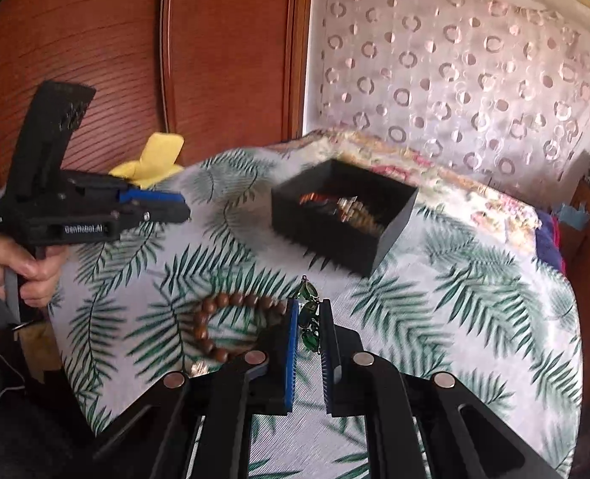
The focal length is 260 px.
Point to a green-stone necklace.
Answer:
[309,315]

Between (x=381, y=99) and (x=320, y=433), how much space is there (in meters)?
2.21

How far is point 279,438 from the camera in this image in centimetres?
13.7

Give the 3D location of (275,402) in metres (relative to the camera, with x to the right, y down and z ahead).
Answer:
(-0.006, 0.048, 0.065)

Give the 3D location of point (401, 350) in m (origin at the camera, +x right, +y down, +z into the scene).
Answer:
(0.087, 0.092, 0.189)

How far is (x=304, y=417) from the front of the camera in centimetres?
15.0

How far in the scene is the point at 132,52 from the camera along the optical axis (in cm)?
58.1

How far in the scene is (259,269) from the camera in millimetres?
263

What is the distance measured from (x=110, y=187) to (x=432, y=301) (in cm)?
32.2

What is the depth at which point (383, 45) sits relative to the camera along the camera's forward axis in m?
1.54

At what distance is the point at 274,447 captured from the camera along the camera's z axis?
132 mm

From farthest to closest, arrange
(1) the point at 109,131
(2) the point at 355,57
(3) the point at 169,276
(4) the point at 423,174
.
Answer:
(2) the point at 355,57, (4) the point at 423,174, (1) the point at 109,131, (3) the point at 169,276

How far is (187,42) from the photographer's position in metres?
0.70

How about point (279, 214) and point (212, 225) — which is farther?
point (212, 225)

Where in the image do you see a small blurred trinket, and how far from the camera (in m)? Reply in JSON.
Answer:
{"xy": [200, 366], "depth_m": 0.170}

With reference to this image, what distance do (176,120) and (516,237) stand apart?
4.659 ft

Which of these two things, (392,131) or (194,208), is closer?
(194,208)

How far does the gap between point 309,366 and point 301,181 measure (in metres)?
0.21

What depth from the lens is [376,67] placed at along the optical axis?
168.1 centimetres
